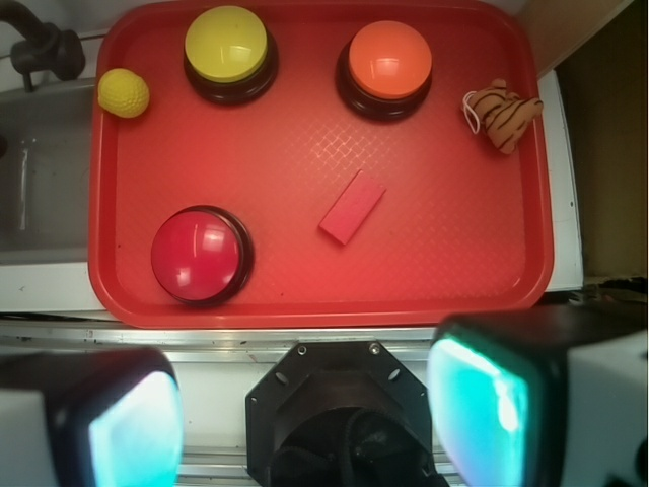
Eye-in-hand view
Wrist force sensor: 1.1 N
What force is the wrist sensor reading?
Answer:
1.1 N
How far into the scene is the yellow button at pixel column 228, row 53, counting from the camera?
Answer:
From where the picture was taken, the yellow button at pixel column 228, row 53 is about 26.8 centimetres away.
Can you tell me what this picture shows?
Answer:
A robot's gripper is over a red tray holding round push buttons, a small yellow ball, a red block and a striped soft toy, with a grey sink off to the left.
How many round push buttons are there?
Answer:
There are three push buttons.
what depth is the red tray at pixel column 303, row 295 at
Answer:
Along the camera's viewing axis, the red tray at pixel column 303, row 295 is 29.2 centimetres out.
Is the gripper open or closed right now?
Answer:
The gripper is open.
